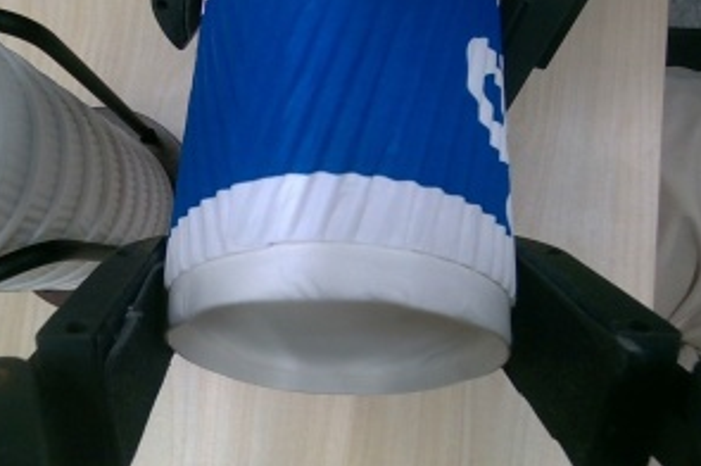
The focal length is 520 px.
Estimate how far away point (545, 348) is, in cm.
7.7
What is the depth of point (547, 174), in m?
0.26
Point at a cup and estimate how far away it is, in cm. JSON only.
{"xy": [340, 272], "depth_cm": 6.3}
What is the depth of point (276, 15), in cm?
7.1
